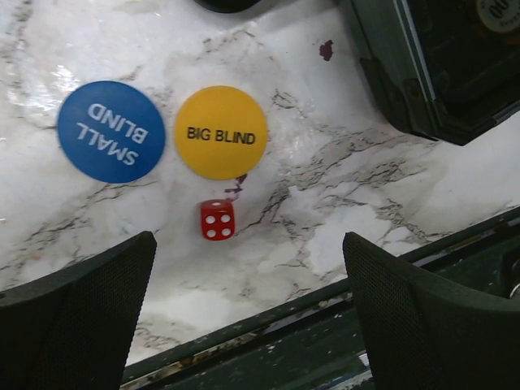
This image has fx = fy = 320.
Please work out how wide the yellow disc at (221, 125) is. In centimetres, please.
That'd be about 4.7 centimetres.

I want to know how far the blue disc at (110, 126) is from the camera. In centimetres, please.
15.1 centimetres or so.

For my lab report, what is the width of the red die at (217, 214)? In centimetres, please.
Probably around 1.7 centimetres.

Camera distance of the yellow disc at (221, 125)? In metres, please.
That's 0.161 metres.

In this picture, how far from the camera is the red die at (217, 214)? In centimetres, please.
The red die at (217, 214) sits about 16.3 centimetres away.

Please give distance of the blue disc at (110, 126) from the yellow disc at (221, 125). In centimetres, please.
They're about 5.3 centimetres apart.

